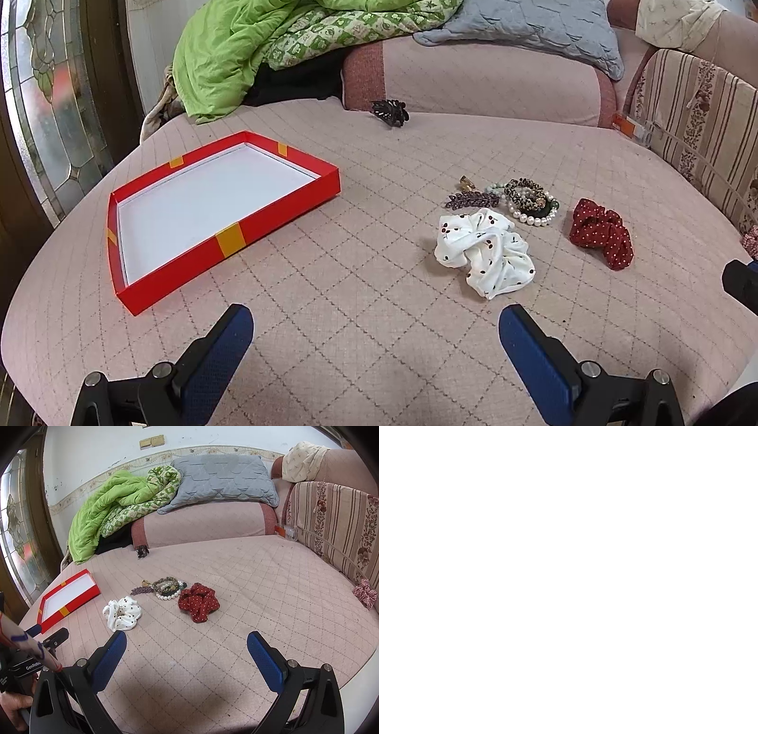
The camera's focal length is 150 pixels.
**Question:** The white cherry-print scrunchie at (123, 613) or the purple leaf clip at (142, 591): which one is nearer the camera?
**Answer:** The white cherry-print scrunchie

**Question:** Using depth, how far is point (86, 548) from the purple leaf clip at (142, 591)?
**Answer:** 60.2 centimetres

**Question:** How far away from the viewer does the shallow red box at (77, 599) sit?
**Answer:** 34.2 centimetres

**Question:** Please compare point (221, 617) and point (240, 631) and say which is nearer to the camera.
**Answer:** Point (240, 631)

**Question:** How far away from the viewer does point (174, 466) sit?
**Answer:** 58.4 centimetres

**Question:** Camera distance of the dark red dotted scrunchie at (199, 602)?
**Answer:** 27.1 centimetres

**Question:** How far is the dark red dotted scrunchie at (199, 602) located from the white cherry-print scrunchie at (123, 613)?
**Answer:** 15.9 centimetres

**Question:** From where this photo was taken, how far away is point (143, 597)?
**Answer:** 35.9 centimetres

